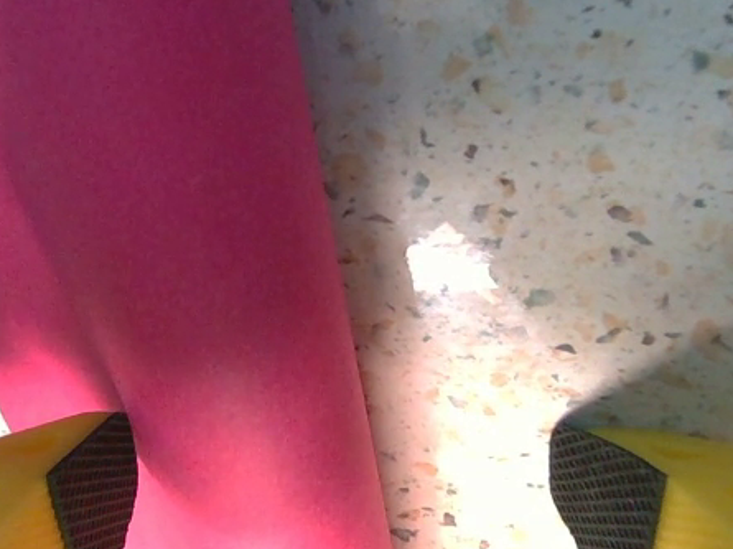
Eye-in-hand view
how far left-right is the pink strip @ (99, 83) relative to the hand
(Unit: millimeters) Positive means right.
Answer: -28
